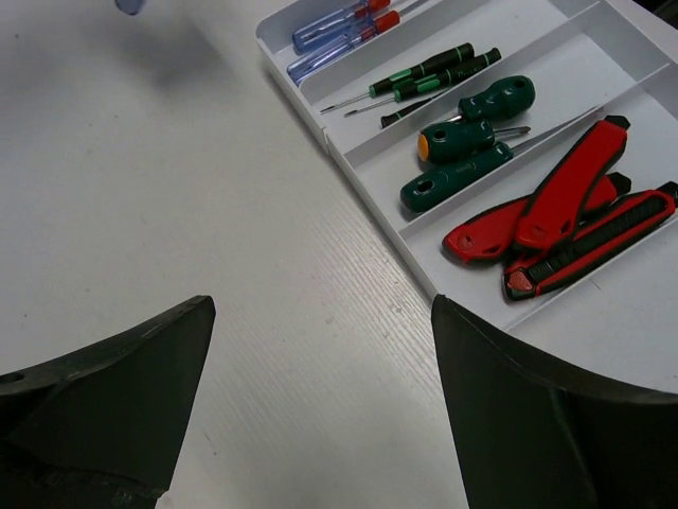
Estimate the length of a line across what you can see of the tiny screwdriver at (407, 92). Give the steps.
True size ≈ 14.7 cm
Edges: (346, 116), (500, 56)
Size in pixels = √((500 - 346)² + (116 - 56)²) = 165 px
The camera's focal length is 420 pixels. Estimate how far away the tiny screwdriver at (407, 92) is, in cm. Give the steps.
Distance from the camera = focal length · true size / size in pixels = 420 · 14.7 / 165 = 37.4 cm
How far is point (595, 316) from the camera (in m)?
0.312
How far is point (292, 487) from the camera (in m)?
0.302
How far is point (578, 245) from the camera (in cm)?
30.7
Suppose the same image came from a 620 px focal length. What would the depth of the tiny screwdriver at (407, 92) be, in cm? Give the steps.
Distance from the camera = focal length · true size / size in pixels = 620 · 14.7 / 165 = 55.2 cm
